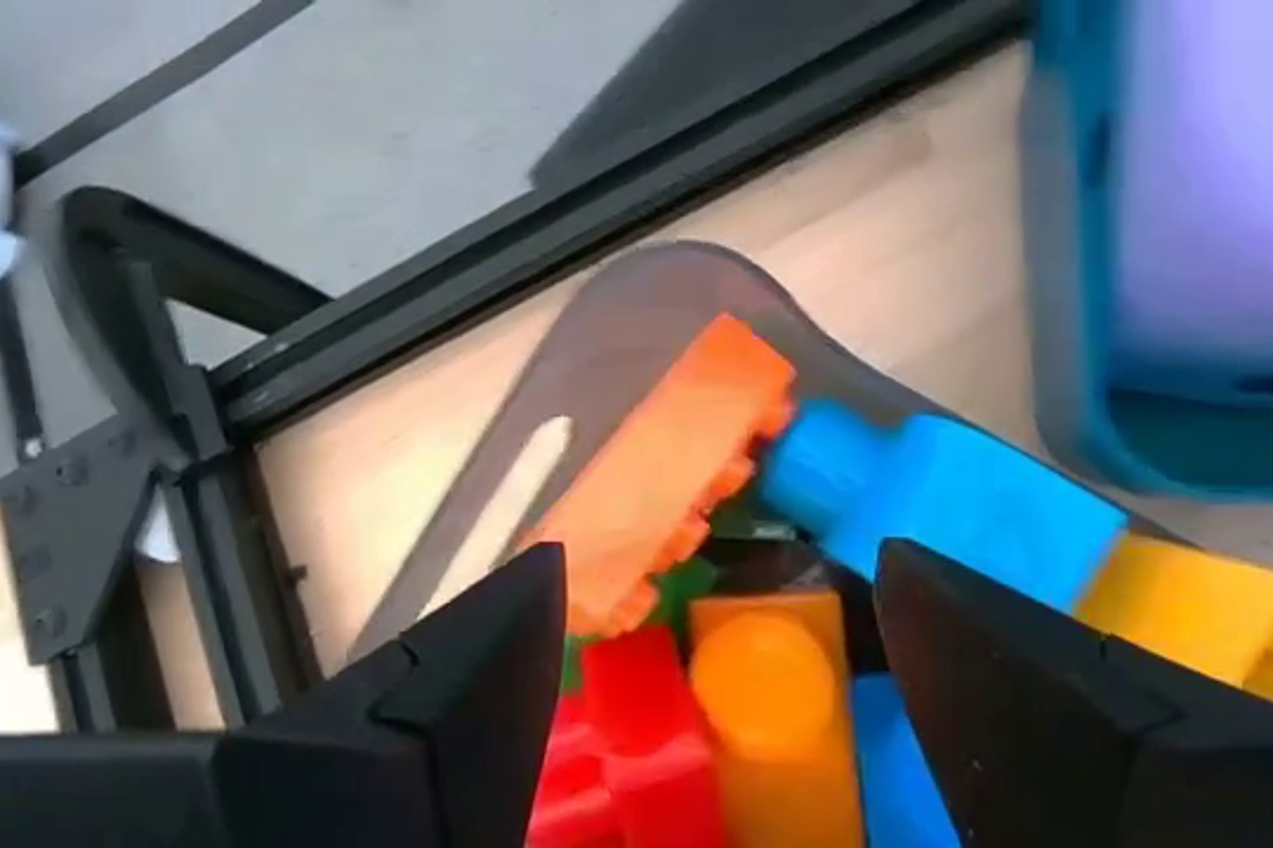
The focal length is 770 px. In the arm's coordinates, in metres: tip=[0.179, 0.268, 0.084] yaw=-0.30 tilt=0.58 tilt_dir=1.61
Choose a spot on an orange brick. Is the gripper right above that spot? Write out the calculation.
Orange brick: pixel (675, 460)
Where the gripper would land: (748, 571)
Gap right in the picture ≈ -0.010 m
Gap up in the picture ≈ 0.019 m
Picture right, in the arm's axes = (cos(yaw), sin(yaw)) = (cos(-0.30), sin(-0.30)) = (0.955, -0.296)
Picture up, in the arm's axes = (-sin(yaw), cos(yaw)) = (0.296, 0.955)
Move = gap right × picture right + gap up × picture up = -0.010 × (0.955, -0.296) + 0.019 × (0.296, 0.955) = (-0.004, 0.021) m
Goal = tip + move = (0.179, 0.268) + (-0.004, 0.021) = (0.175, 0.289) m
Length of the move = √((-0.004)² + 0.021²) = 0.021 m
Lined up (within 0.02 m)? 0.021 ≥ 0.02, so no
